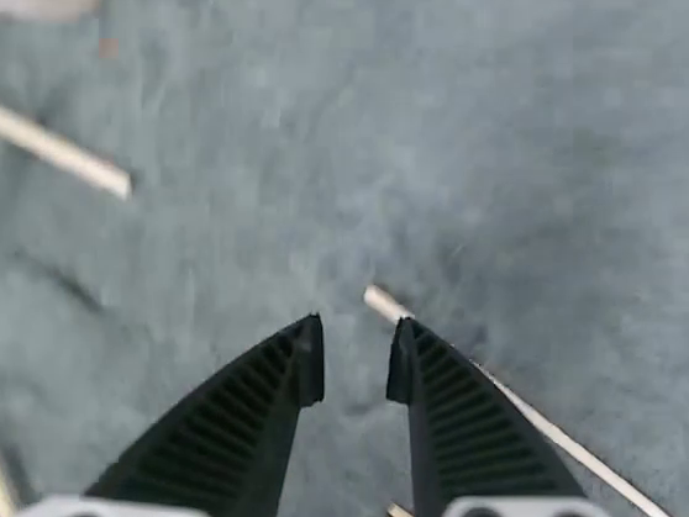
Which is farther out, the spot at 75,195 or the spot at 510,63?
Answer:
Looks like the spot at 510,63.
The spot at 182,415 is how far from the camera? Answer in inches.
Answer:
Roughly 3.8 inches from the viewpoint.
Depth to the spot at 124,126, please. Answer in inches.
Answer:
Roughly 8.0 inches from the viewpoint.
what is distance of the spot at 451,0 to the camera
Answer in inches.
Answer:
About 8.9 inches.
Which is nearer to the camera, would you say: the spot at 121,444 or the spot at 587,228?
Answer:
I'd say the spot at 121,444.
What's the straight distance from the spot at 510,63 over to the spot at 124,126? Answer in inches.
Answer:
They're about 6.2 inches apart.
